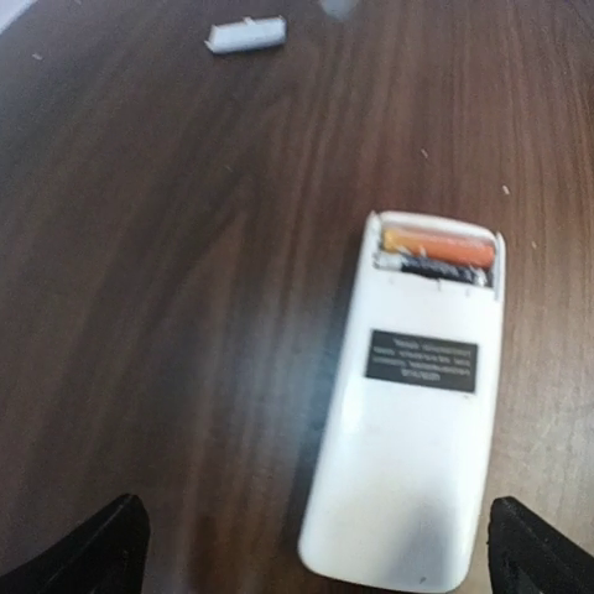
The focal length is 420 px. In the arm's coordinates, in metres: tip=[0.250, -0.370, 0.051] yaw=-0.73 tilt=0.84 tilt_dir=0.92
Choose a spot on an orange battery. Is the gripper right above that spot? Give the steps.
Orange battery: at (463, 250)
Going straight down, the gripper lands at: (324, 516)
Offset right in the image ≈ 0.054 m
Offset up in the image ≈ 0.093 m
Image right, in the arm's axes = (cos(yaw), sin(yaw)) = (cos(-0.73), sin(-0.73)) = (0.745, -0.667)
Image up, in the arm's axes = (-sin(yaw), cos(yaw)) = (0.667, 0.745)
Move = offset right · image right + offset up · image up = 0.054 · (0.745, -0.667) + 0.093 · (0.667, 0.745) = (0.102, 0.033) m
New position = tip + move = (0.250, -0.370) + (0.102, 0.033) = (0.352, -0.337) m
Length of the move = √(0.102² + 0.033²) = 0.107 m
Lined up (within 0.02 m)? 0.107 ≥ 0.02, so no
